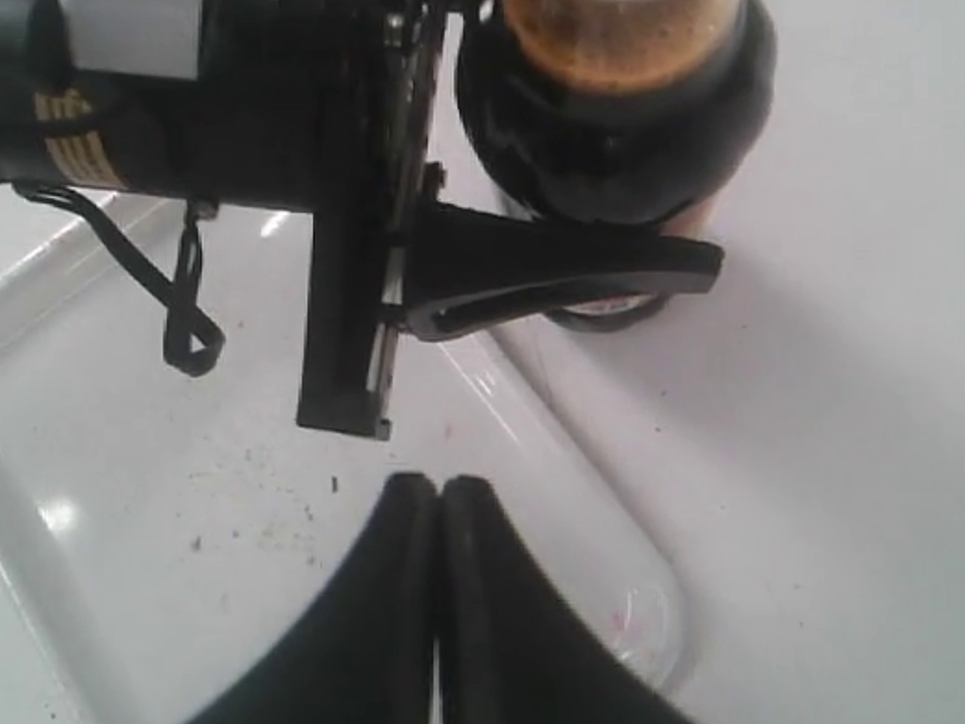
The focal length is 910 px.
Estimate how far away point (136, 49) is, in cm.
15.9
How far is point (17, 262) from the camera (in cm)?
37.5
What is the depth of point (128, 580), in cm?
33.6
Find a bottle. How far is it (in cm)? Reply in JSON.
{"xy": [617, 58], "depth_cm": 15.3}
